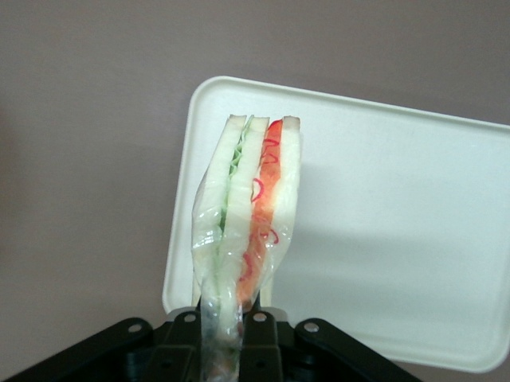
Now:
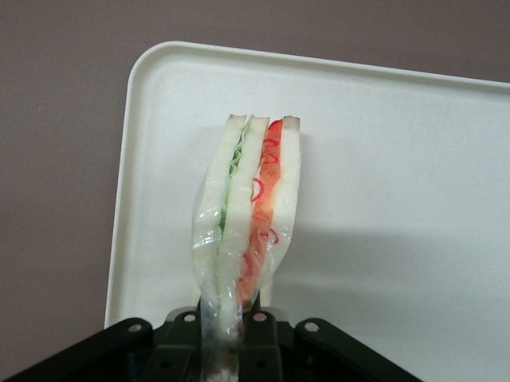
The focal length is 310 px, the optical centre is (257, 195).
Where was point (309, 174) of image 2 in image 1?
[314, 173]
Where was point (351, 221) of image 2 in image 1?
[342, 207]
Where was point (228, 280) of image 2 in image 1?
moved
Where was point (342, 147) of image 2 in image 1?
[338, 155]
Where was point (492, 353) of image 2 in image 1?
[435, 302]
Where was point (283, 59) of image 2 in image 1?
[299, 91]
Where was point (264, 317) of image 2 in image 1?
on the gripper
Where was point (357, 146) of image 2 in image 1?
[348, 154]
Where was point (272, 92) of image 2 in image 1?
[290, 114]
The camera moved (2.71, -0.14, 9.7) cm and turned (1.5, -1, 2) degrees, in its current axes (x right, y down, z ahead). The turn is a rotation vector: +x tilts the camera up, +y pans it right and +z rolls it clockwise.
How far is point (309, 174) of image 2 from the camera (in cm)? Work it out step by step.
In image 1: (314, 173)
Lens distortion: small
Without the rotation = (314, 173) rotated by (-1.5, 1, -2) degrees = (319, 179)
Disparity in x = 319 - 309 = 10 px
Pixels from centre = 319 - 257 = 62 px
Depth = (focal length * move right - pixels from centre * move ahead) / disparity = (310 * 2.71 - 62 * 9.7) / 10 = (840.1 - 601.4) / 10 = 238.7 / 10 = 23.9 cm
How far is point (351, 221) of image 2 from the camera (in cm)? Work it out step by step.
In image 1: (342, 207)
Lens distortion: small
Without the rotation = (342, 207) rotated by (-1.5, 1, -2) degrees = (348, 212)
Disparity in y = 212 - 221 = -9 px, too small to triangulate
Depth ≈ 23.4 cm
